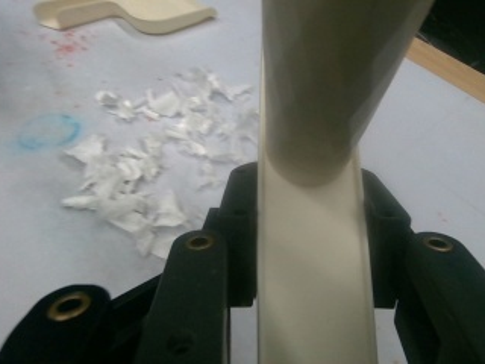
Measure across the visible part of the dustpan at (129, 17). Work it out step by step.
Real span: about 20.2 cm
Edges: (37, 17), (212, 17)
Apparent span = 212 - 37 = 175 px
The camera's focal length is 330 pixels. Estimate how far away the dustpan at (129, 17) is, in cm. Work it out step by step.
Distance from the camera = focal length * real span / apparent span = 330 * 20.2 / 175 = 38.1 cm
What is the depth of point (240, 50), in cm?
39.4
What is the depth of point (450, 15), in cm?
160.8
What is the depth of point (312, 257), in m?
0.08
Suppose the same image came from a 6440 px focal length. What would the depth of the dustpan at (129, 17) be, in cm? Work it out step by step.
Distance from the camera = focal length * real span / apparent span = 6440 * 20.2 / 175 = 743.4 cm
